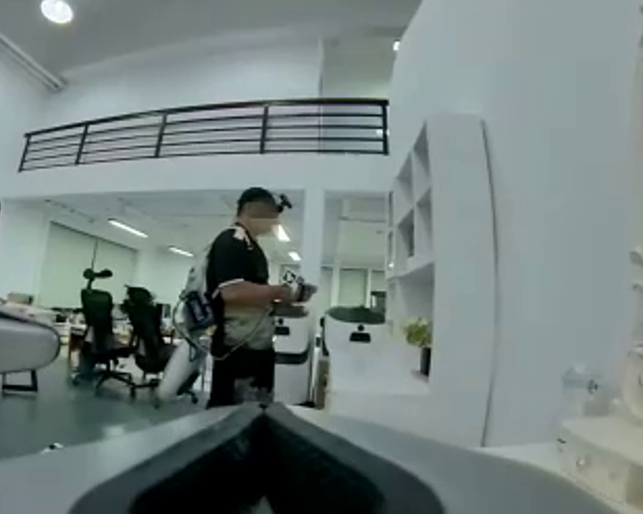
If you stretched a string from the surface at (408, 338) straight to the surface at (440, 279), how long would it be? 384 mm.
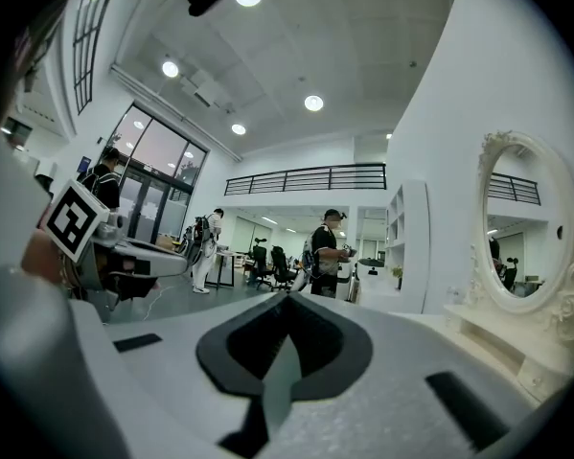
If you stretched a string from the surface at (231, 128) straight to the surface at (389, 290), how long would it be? 6971 mm.
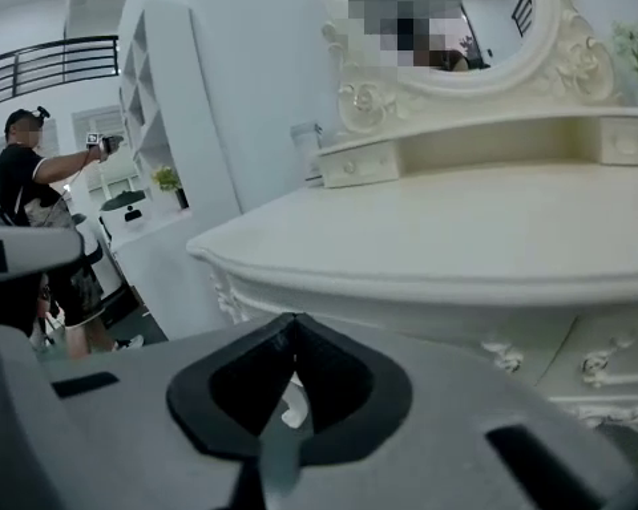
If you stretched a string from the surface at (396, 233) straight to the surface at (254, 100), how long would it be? 744 mm.
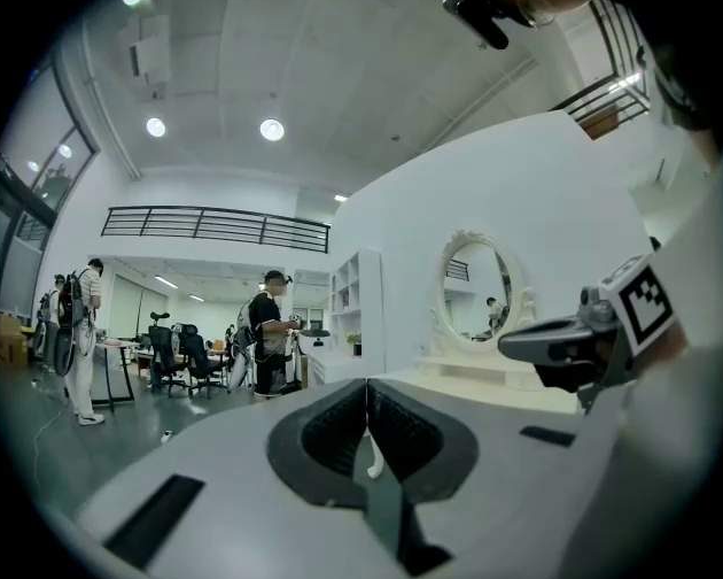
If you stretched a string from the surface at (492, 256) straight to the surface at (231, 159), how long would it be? 5795 mm.
